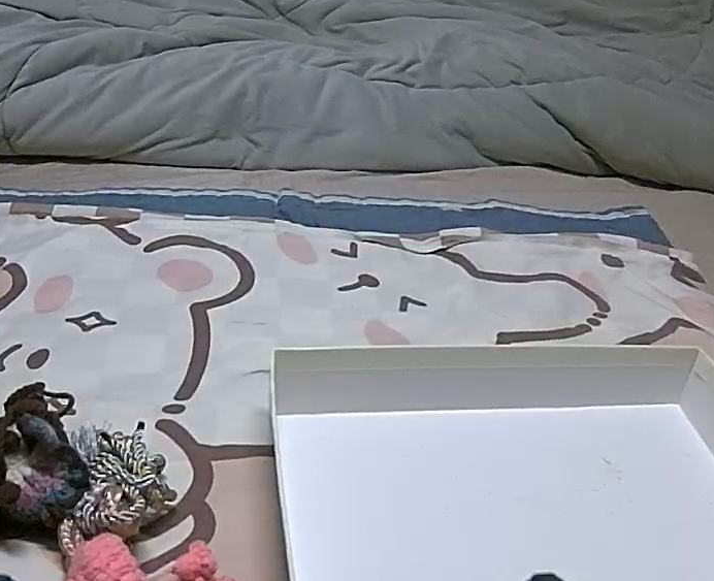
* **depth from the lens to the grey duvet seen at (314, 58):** 895 millimeters
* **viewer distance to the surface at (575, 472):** 469 millimeters
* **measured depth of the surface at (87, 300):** 564 millimeters
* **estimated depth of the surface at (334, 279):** 637 millimeters
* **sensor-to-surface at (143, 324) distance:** 548 millimeters
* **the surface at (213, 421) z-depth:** 473 millimeters
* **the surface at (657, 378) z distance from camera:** 535 millimeters
